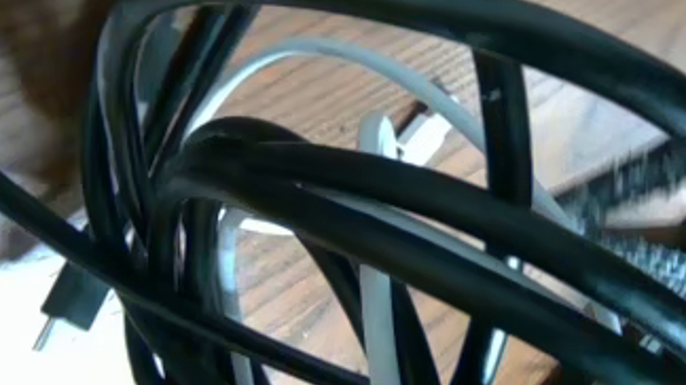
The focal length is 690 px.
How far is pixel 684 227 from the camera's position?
0.169 metres

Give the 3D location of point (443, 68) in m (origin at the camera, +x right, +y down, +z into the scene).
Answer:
(0.035, -0.043, 0.237)

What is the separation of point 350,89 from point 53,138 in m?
0.089

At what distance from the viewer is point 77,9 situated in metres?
0.144

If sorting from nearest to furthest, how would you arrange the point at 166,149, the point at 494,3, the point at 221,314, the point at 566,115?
1. the point at 494,3
2. the point at 221,314
3. the point at 166,149
4. the point at 566,115

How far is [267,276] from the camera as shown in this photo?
0.687 feet

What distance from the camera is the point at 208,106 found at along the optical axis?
0.176m

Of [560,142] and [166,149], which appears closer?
[166,149]

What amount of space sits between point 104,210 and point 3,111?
0.027 m

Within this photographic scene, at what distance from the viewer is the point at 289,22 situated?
0.188 metres

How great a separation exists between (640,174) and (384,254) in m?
0.118

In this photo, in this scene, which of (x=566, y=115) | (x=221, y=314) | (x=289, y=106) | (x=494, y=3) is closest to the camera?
(x=494, y=3)

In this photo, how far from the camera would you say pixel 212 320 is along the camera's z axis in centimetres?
12.7

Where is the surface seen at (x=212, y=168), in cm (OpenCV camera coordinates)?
(-1.4, -0.3, 8.0)

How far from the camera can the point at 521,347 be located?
374 millimetres

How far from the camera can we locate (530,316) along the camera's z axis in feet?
0.213

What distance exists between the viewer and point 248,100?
19.0cm

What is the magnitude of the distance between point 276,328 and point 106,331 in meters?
0.058

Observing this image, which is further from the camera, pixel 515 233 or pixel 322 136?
pixel 322 136

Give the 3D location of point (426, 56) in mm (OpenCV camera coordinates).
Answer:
(28, -46, 229)

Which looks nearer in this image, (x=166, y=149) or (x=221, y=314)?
(x=221, y=314)

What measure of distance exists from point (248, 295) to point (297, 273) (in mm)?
18

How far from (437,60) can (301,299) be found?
0.092m
